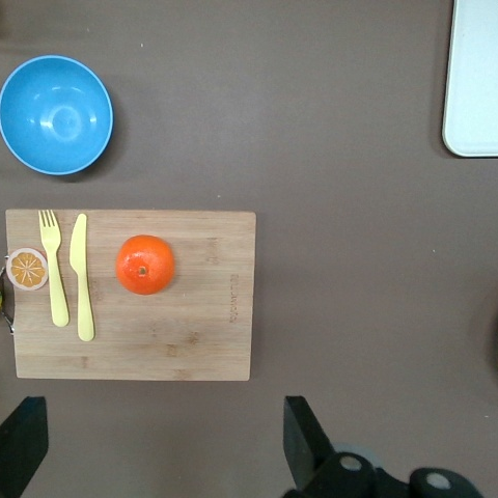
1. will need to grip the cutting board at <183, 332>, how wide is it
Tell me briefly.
Close to 12.6 inches.
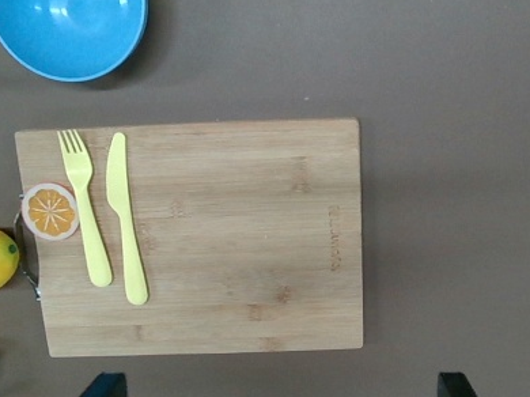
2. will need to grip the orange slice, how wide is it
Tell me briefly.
Close to 2.1 inches.
